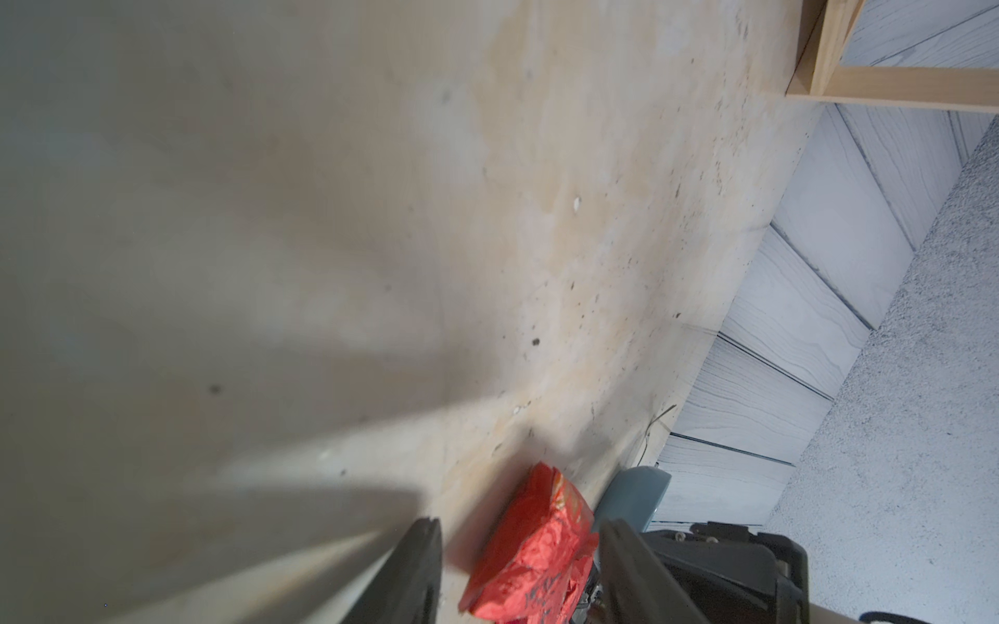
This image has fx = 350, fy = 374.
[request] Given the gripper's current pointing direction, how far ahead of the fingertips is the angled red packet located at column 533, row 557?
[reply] Approx. 1.2 cm.
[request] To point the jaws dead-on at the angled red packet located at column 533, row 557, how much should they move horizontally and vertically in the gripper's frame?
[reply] Right 0.7 cm and down 3.1 cm.
